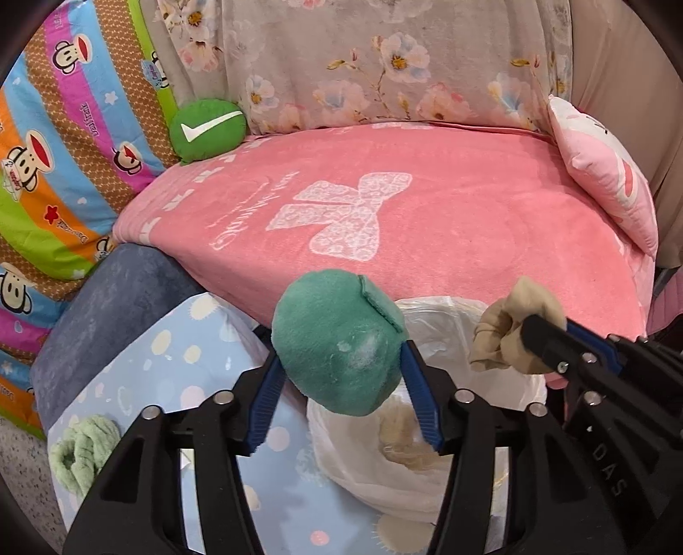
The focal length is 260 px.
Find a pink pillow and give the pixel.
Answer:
(602, 179)

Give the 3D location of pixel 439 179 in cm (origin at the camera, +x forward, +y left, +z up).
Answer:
(48.5, -19.9, 20.0)

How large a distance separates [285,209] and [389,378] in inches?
17.56

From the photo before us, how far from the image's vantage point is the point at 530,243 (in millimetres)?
329

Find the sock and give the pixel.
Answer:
[507, 328]

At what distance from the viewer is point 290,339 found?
0.101 metres

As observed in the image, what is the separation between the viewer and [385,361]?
0.107 metres

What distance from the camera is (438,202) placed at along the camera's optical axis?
1.420ft

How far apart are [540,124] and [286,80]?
886 millimetres

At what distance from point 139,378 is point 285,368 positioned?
0.414 metres

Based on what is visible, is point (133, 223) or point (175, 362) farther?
point (133, 223)

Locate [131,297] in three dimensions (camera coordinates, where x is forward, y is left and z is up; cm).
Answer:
(54.2, 57.2, -5.5)

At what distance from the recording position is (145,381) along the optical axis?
1.051 ft

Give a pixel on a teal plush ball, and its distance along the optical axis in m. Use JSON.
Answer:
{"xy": [337, 341], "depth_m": 0.101}

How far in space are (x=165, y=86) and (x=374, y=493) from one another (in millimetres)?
1418

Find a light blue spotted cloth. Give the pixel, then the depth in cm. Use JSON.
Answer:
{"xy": [170, 349], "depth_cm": 36.1}

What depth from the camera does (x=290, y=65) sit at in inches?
27.28

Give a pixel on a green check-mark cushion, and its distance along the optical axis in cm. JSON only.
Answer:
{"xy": [207, 129], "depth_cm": 88.3}

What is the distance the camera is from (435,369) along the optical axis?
92mm

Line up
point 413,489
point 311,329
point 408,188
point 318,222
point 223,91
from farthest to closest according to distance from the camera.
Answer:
1. point 223,91
2. point 408,188
3. point 318,222
4. point 413,489
5. point 311,329

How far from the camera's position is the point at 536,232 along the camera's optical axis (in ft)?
1.112

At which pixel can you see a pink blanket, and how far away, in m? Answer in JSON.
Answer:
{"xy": [427, 222], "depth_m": 0.401}

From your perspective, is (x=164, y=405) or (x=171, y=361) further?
(x=171, y=361)
